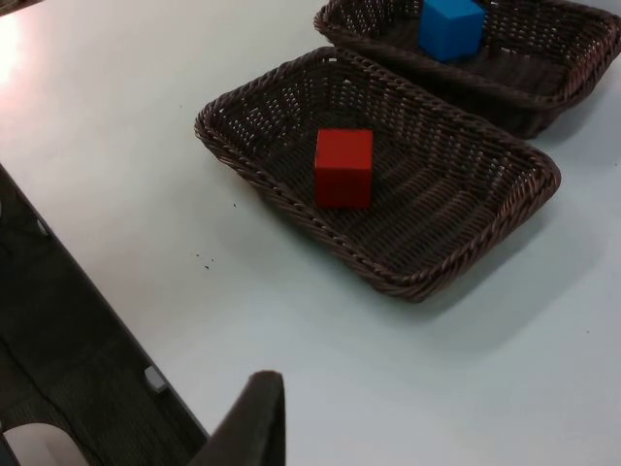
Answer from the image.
Question: More than 20mm wide: is that true of the red cube located at (343, 157)?
[A] Yes
[B] No
Answer: A

Question: Next: overall length of the red cube located at (343, 157).
[A] 68mm
[B] 118mm
Answer: A

Question: Give the depth of the red cube located at (343, 157) relative to the camera.
[A] 2269mm
[B] 232mm
[C] 1061mm
[D] 497mm
Answer: D

